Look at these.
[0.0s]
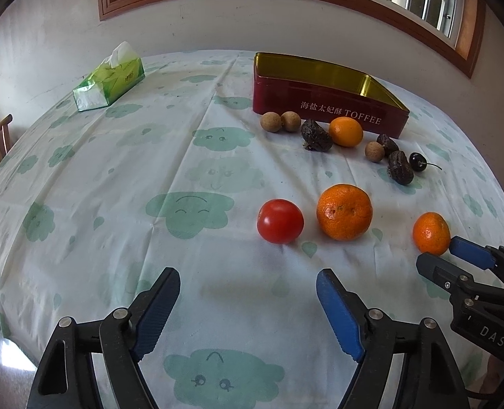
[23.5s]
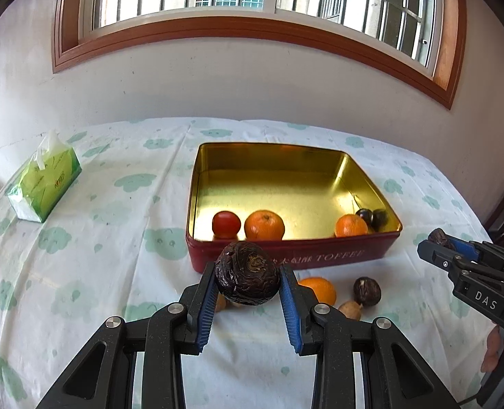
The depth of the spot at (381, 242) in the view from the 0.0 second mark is 5.9 inches.
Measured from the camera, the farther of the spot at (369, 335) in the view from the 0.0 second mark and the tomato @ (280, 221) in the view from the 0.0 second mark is the tomato @ (280, 221) in the view from the 0.0 second mark.
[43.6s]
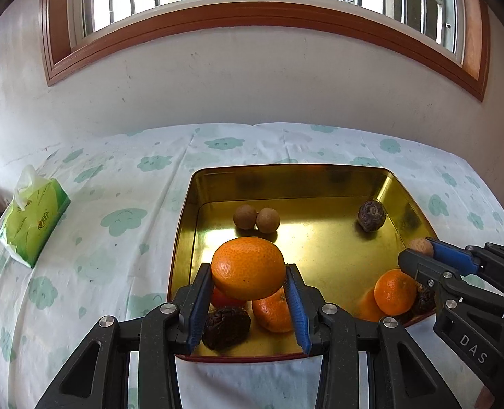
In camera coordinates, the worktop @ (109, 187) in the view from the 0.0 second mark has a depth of 6.6 inches.
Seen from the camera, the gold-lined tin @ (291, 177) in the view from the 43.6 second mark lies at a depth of 9.1 inches.
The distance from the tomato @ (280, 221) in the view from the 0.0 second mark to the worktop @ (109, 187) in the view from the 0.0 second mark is 6.3 inches.
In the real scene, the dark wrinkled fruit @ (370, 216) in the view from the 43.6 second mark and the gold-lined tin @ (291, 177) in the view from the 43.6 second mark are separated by 4.0 inches, point to point.
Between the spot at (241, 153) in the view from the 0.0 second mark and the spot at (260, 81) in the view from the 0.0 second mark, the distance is 3.9 inches.
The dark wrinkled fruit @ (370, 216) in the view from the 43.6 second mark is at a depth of 8.1 inches.
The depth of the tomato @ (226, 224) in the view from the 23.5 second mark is 8.4 inches.
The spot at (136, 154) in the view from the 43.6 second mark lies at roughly 13.5 inches from the camera.
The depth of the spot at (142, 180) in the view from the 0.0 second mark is 6.9 inches.
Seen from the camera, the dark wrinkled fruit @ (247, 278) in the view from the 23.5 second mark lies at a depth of 3.9 inches.
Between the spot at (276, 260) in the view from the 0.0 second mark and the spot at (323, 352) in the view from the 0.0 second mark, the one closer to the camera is the spot at (323, 352) in the view from the 0.0 second mark.
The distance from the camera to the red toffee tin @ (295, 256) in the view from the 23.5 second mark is 7.4 inches.
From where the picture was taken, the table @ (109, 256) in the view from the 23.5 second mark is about 7.4 inches away.
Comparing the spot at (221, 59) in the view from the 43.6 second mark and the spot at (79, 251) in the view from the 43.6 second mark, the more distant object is the spot at (221, 59) in the view from the 43.6 second mark.
